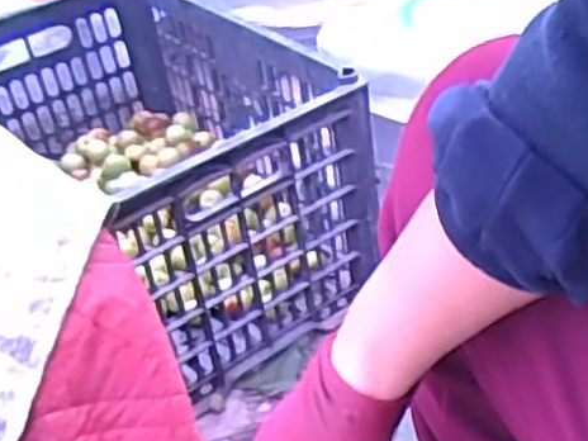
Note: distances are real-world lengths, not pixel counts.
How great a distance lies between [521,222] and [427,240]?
63 mm

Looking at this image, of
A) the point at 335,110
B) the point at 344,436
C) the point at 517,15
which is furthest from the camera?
the point at 517,15

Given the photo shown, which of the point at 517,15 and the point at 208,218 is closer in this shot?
the point at 208,218

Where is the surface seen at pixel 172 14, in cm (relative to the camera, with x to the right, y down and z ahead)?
(-15.4, -26.7, 117.7)

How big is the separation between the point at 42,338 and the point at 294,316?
0.477m

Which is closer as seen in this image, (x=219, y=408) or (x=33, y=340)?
(x=33, y=340)

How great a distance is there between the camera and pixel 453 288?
15.38 inches

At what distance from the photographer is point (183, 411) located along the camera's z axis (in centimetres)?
63.2

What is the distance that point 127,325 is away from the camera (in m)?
0.619

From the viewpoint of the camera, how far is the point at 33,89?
1.220 meters

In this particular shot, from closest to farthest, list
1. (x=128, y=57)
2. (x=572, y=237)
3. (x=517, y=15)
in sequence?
(x=572, y=237) → (x=517, y=15) → (x=128, y=57)

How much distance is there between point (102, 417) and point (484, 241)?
351mm

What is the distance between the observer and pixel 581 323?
0.386 m

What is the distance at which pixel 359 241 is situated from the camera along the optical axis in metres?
1.017

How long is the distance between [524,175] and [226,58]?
2.681 feet

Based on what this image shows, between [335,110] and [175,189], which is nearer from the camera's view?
[175,189]

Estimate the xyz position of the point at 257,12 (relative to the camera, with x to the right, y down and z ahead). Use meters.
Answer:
(-0.057, -0.346, 1.488)

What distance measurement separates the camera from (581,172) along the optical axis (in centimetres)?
33.3

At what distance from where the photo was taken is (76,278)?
0.610 meters

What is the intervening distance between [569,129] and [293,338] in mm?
707

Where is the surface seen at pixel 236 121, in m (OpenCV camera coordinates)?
(-0.074, -0.130, 1.176)

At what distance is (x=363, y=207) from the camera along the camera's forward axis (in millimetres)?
992

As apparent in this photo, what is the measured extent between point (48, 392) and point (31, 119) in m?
0.727
